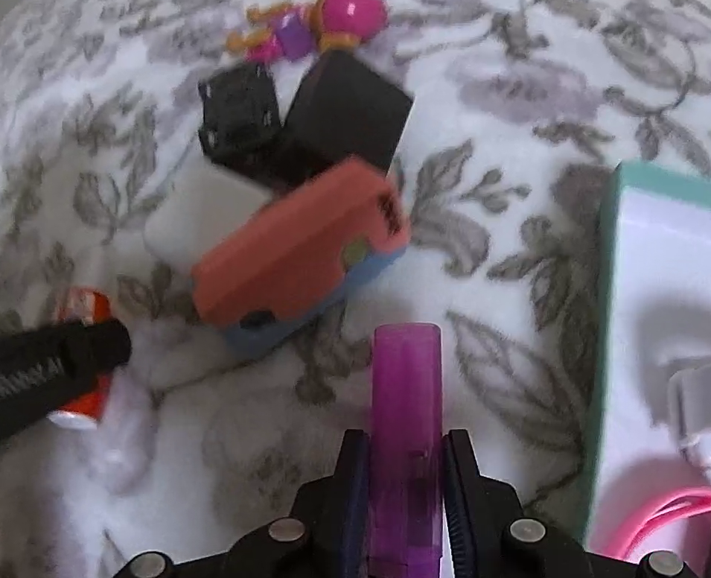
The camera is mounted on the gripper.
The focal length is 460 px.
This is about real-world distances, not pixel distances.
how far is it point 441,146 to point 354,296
7.8 cm
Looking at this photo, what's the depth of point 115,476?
14.6 cm
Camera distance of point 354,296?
16.3 cm
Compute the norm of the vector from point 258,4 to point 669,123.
26.3 cm
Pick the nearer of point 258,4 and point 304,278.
point 304,278
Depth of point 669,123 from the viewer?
17.9 cm
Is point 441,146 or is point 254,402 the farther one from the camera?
point 441,146
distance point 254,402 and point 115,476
6.5 cm
